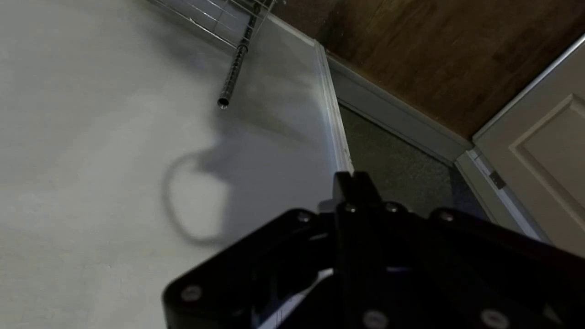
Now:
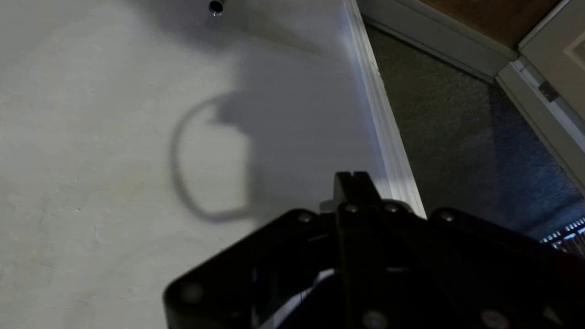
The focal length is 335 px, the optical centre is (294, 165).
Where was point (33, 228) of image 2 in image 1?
[76, 279]
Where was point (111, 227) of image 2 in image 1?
[133, 283]
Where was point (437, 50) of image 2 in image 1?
[404, 134]
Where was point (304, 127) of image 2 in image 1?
[285, 205]
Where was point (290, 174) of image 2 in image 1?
hidden
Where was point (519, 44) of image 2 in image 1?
[473, 136]
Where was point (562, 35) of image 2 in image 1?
[507, 134]
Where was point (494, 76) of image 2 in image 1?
[453, 161]
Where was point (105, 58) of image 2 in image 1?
[133, 141]
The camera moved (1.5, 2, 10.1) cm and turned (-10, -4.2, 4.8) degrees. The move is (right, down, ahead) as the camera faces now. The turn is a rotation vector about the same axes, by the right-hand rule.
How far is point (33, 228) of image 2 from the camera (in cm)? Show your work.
Same point in image 1: (76, 279)
Lens distortion: small
Corrected for the turn = (76, 279) rotated by (10, 4.2, -4.8) degrees = (125, 229)
Disparity in x = 125 - 33 = 92 px
Pixels from centre = 125 - 294 = -169 px
Depth = (focal length · move right - pixels from centre · move ahead) / disparity = (335 · 1.5 - (-169) · 10.1) / 92 = (502.5 - (-1706.9)) / 92 = 2209.4 / 92 = 24.0 cm
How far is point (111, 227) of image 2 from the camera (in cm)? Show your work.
Same point in image 1: (133, 283)
Lens distortion: small
Corrected for the turn = (133, 283) rotated by (10, 4.2, -4.8) degrees = (176, 229)
Disparity in x = 176 - 111 = 65 px
Pixels from centre = 176 - 294 = -118 px
Depth = (focal length · move right - pixels from centre · move ahead) / disparity = (335 · 1.5 - (-118) · 10.1) / 65 = (502.5 - (-1191.8)) / 65 = 1694.3 / 65 = 26.1 cm
